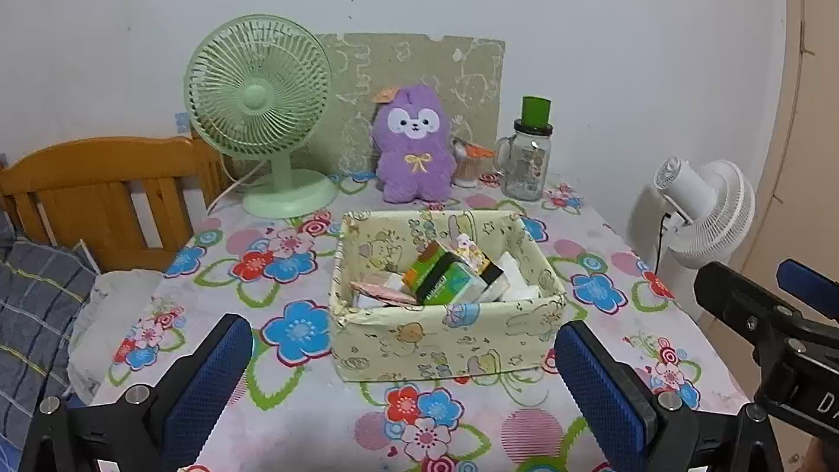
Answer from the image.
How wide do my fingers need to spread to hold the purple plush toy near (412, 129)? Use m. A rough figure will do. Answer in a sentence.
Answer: I'd say 0.12 m.
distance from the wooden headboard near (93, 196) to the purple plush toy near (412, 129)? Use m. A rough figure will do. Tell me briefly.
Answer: Roughly 0.81 m in a straight line.
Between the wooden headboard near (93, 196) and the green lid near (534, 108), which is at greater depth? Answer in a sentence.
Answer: I think the wooden headboard.
